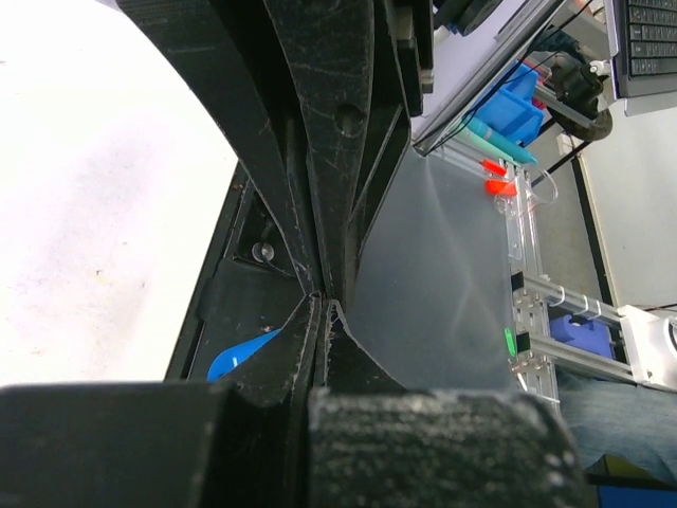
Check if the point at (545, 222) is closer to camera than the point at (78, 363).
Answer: No.
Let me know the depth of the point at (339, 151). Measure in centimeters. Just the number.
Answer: 11.6
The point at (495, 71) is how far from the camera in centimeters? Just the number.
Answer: 65.6
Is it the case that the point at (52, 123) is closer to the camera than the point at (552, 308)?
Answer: Yes.
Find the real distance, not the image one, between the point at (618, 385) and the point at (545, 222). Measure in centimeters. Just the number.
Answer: 169.4
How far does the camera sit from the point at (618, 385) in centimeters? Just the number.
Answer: 75.6
